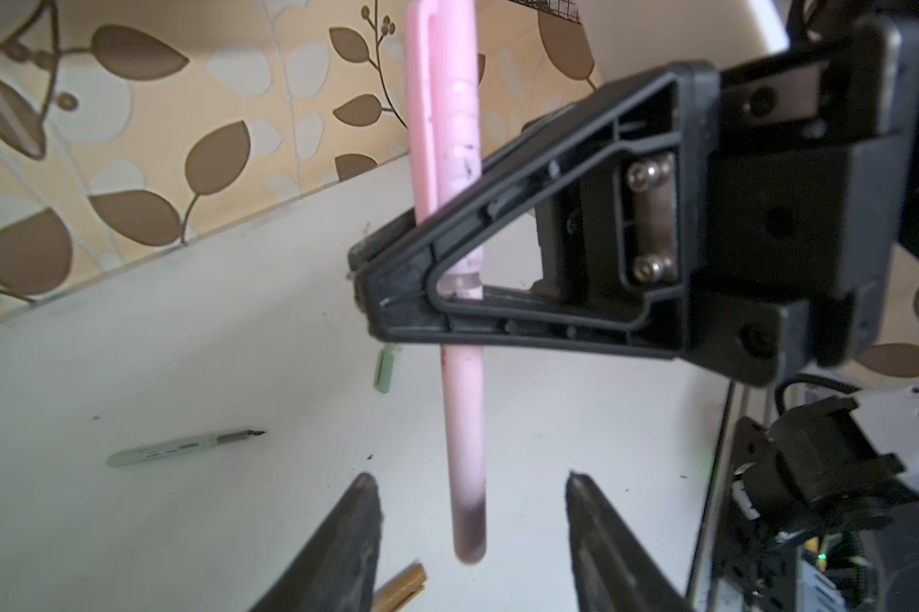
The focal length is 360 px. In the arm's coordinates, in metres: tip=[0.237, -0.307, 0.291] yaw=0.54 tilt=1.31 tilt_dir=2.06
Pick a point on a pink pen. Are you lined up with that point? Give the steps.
Pink pen: at (442, 11)
Where the gripper would land if lowered straight down: (475, 492)
Offset right in the picture: about -0.023 m
Offset up in the picture: about 0.052 m
Picture right, in the arm's axes = (cos(yaw), sin(yaw)) = (cos(0.54), sin(0.54)) = (0.858, 0.514)
Picture up, in the arm's axes = (-sin(yaw), cos(yaw)) = (-0.514, 0.858)
Move = offset right * picture right + offset up * picture up = -0.023 * (0.858, 0.514) + 0.052 * (-0.514, 0.858) = (-0.046, 0.033) m
Goal = tip + move = (0.237, -0.307) + (-0.046, 0.033) = (0.191, -0.274) m
Distance to move = sqrt((-0.046)^2 + 0.033^2) = 0.057 m
Lined up (within 0.02 m)? 0.057 >= 0.02, so no
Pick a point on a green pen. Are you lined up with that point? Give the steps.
Green pen: at (211, 440)
Where the gripper would land if lowered straight down: (475, 492)
Offset right in the picture: about -0.206 m
Offset up in the picture: about 0.126 m
Picture right, in the arm's axes = (cos(yaw), sin(yaw)) = (cos(0.54), sin(0.54)) = (0.858, 0.514)
Picture up, in the arm's axes = (-sin(yaw), cos(yaw)) = (-0.514, 0.858)
Move = offset right * picture right + offset up * picture up = -0.206 * (0.858, 0.514) + 0.126 * (-0.514, 0.858) = (-0.242, 0.002) m
Goal = tip + move = (0.237, -0.307) + (-0.242, 0.002) = (-0.005, -0.305) m
Distance to move = sqrt((-0.242)^2 + 0.002^2) = 0.242 m
Lined up (within 0.02 m)? 0.242 >= 0.02, so no
